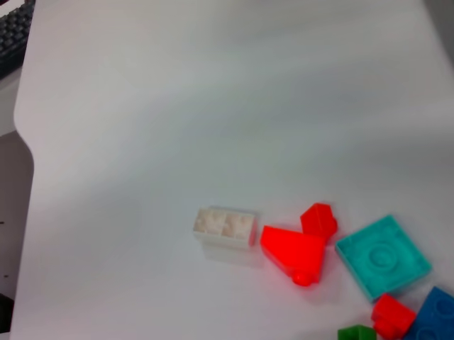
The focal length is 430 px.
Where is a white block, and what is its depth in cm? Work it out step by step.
Location: (225, 227)
Edges: (194, 222), (256, 231)
Apparent size = √((256 − 194)² + (231 − 222)²) = 63 px
True size ≈ 3.3 cm
Depth = focal length × true size ÷ apparent size = 430 × 3.3 ÷ 63 = 22.5 cm
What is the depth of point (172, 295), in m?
0.220
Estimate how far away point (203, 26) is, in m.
0.332
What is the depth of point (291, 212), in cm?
23.2
